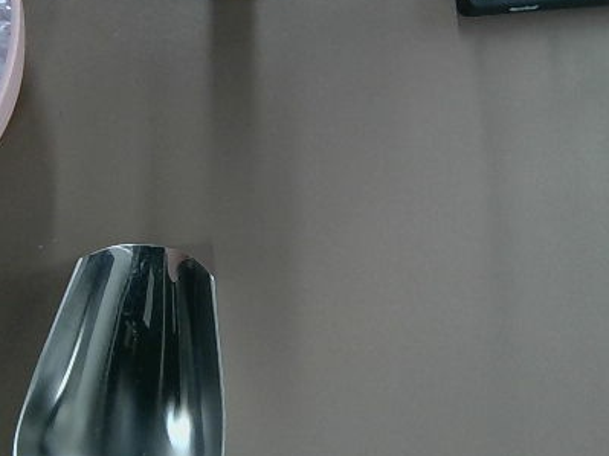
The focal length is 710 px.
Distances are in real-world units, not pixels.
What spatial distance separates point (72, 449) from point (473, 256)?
0.749ft

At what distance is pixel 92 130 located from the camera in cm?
37.2

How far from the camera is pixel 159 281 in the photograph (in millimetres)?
354

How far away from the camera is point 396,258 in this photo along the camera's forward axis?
38.7 cm

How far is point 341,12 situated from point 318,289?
0.505ft

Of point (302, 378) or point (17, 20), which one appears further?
point (302, 378)

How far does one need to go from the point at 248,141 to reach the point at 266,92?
0.029m

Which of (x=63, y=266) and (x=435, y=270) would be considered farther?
(x=435, y=270)

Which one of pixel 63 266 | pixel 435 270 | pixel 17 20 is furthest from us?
pixel 435 270

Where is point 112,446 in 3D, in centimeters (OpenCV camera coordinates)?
(-9.0, 10.3, 32.8)

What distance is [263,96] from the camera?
38.5 centimetres

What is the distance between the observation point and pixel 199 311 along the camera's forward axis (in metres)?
0.355

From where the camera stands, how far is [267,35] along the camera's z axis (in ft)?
1.272

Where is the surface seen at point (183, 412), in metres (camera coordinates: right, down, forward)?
(-0.058, 0.089, 0.341)

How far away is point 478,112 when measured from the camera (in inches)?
15.71

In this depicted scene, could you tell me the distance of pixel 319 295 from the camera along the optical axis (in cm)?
38.1

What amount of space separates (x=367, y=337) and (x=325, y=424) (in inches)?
1.98

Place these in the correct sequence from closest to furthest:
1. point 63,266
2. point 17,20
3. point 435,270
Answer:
point 17,20
point 63,266
point 435,270

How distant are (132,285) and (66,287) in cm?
4.2

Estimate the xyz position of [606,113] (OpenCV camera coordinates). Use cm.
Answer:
(16.8, -6.4, 40.8)

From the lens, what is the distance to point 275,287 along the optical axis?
37.9 centimetres

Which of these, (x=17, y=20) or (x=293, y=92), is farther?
(x=293, y=92)

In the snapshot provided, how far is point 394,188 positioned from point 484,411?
128 millimetres
